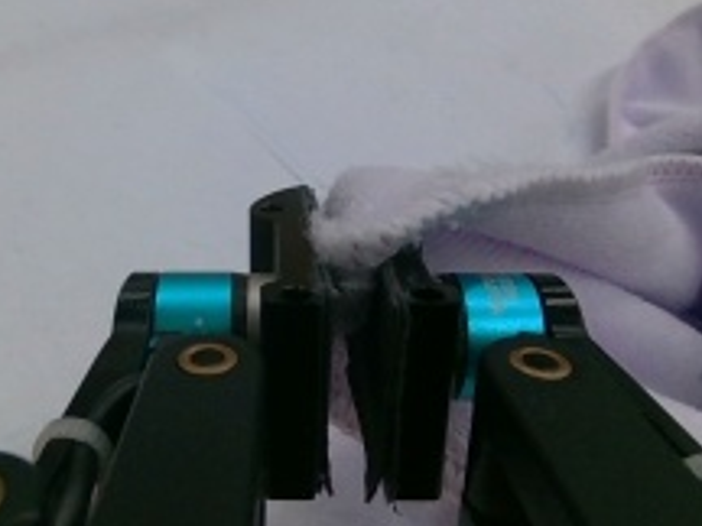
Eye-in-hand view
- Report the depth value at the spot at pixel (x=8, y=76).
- 24.0 cm
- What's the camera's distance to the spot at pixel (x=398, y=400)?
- 8.1 cm
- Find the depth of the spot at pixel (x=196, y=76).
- 26.5 cm
